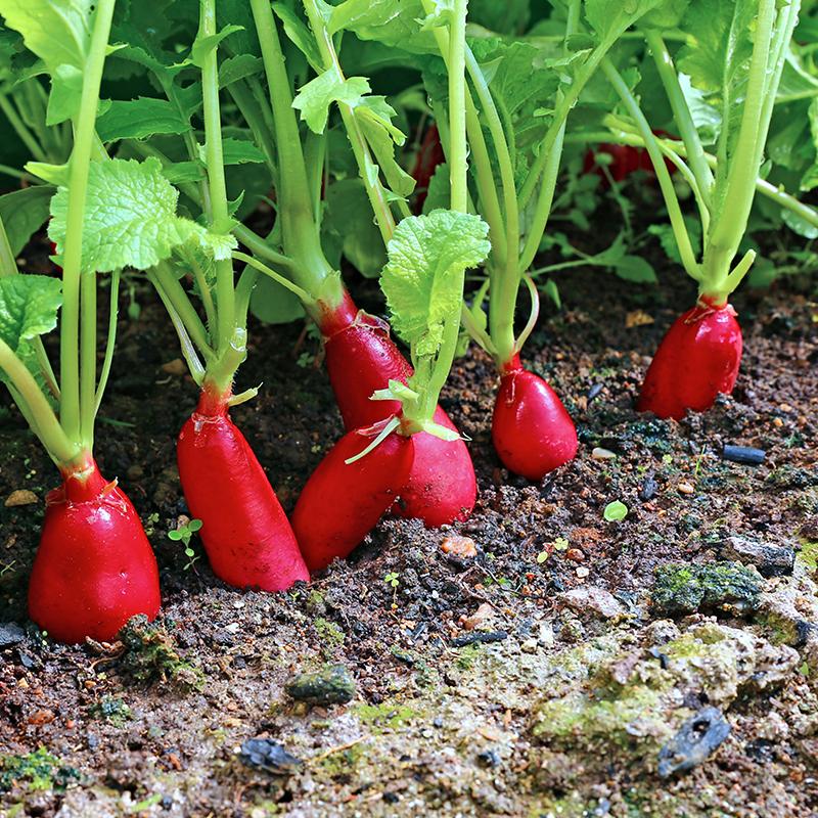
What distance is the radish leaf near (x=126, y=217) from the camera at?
around 0.356 m
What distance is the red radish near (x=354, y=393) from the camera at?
around 0.417 m
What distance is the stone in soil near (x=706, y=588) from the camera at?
around 0.377 m
